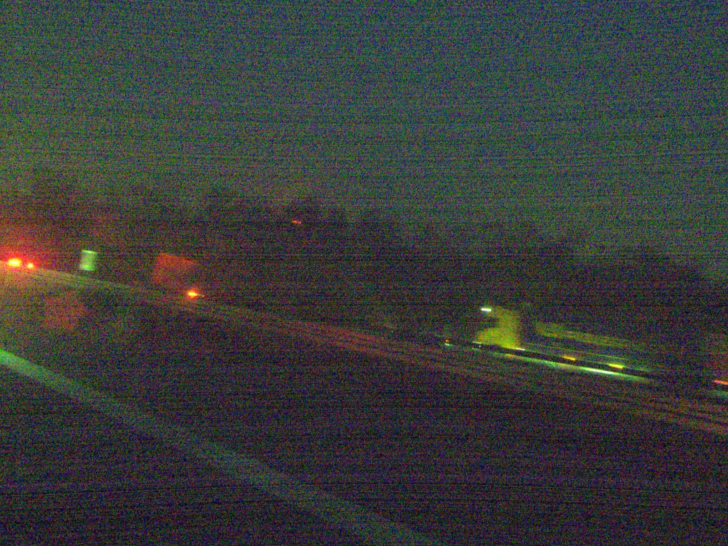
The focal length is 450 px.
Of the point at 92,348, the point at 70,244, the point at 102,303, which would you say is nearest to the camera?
the point at 92,348

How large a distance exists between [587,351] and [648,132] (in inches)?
1203

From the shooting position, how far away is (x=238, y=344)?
8.45 metres

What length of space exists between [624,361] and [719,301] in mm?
24860

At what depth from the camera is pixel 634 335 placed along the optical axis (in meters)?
27.5

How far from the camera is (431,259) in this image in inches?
1842

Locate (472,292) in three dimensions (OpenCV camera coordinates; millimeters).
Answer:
(11009, 1928, 44516)

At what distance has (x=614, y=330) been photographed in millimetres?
27885

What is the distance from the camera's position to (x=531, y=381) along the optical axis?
18.1 ft

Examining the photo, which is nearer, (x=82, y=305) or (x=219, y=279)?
(x=82, y=305)

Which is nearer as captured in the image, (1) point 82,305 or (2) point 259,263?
(1) point 82,305

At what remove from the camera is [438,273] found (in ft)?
151

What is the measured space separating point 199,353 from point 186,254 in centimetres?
5028

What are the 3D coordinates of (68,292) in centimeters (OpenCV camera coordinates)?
(-899, 59, 1427)

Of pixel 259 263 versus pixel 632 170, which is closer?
pixel 632 170

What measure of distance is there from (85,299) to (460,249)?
41.5 metres

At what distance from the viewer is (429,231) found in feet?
152

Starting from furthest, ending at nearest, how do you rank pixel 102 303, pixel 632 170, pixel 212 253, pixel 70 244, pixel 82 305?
pixel 212 253 > pixel 70 244 > pixel 102 303 > pixel 82 305 > pixel 632 170

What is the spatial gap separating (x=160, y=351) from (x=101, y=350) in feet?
2.64

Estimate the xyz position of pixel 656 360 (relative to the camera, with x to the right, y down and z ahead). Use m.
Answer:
(18.40, 5.27, 27.03)

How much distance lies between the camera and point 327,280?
4903 centimetres

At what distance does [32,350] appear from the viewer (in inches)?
255

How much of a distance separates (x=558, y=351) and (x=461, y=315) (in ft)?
57.2
